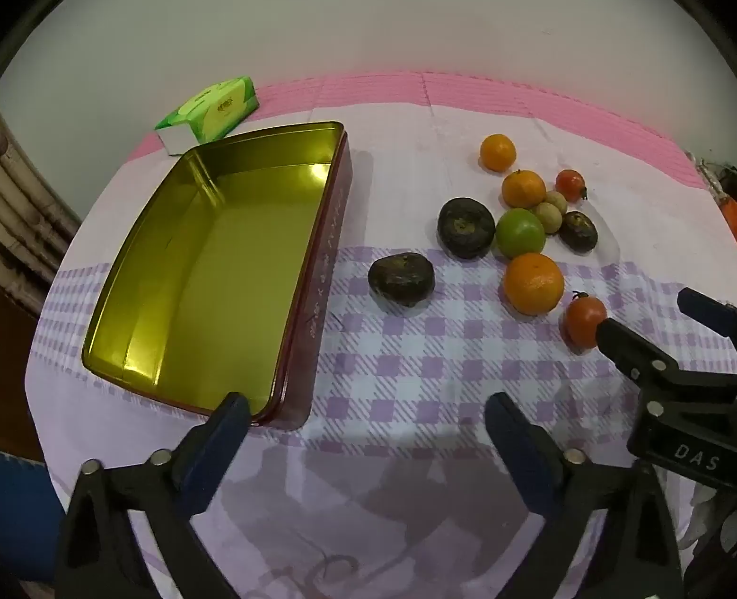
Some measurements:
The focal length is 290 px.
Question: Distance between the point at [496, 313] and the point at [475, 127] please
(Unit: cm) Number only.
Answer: 24.3

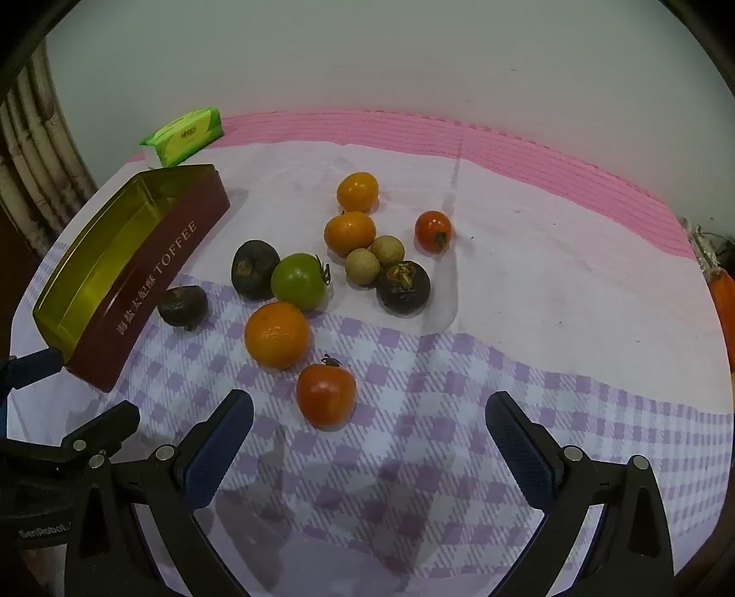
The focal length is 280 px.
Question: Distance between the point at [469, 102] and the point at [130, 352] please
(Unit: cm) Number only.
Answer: 54.3

